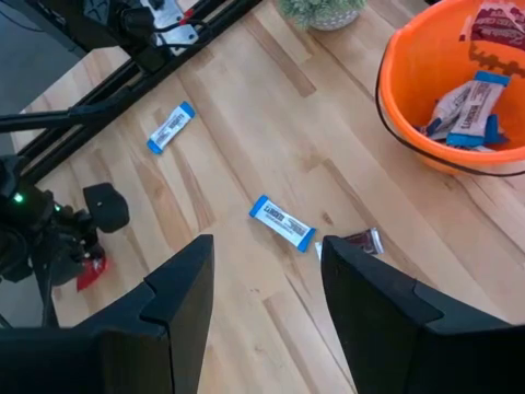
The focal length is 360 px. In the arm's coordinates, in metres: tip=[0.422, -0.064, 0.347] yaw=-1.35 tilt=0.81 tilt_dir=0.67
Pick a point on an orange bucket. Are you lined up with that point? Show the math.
Orange bucket: pixel (518, 38)
Spot straight below the gripper: (379, 305)
Gap right in the picture: about 0.167 m
Gap up in the picture: about 0.239 m
Picture right, in the arm's axes = (cos(yaw), sin(yaw)) = (cos(-1.35), sin(-1.35)) = (0.219, -0.976)
Picture up, in the arm's axes = (-sin(yaw), cos(yaw)) = (0.976, 0.219)
Move = gap right * picture right + gap up * picture up = 0.167 * (0.219, -0.976) + 0.239 * (0.976, 0.219) = (0.270, -0.111) m
Goal = tip + move = (0.422, -0.064) + (0.270, -0.111) = (0.692, -0.175) m
Distance to move = sqrt(0.270^2 + (-0.111)^2) = 0.292 m
Lined up (within 0.02 m)? 0.292 >= 0.02, so no
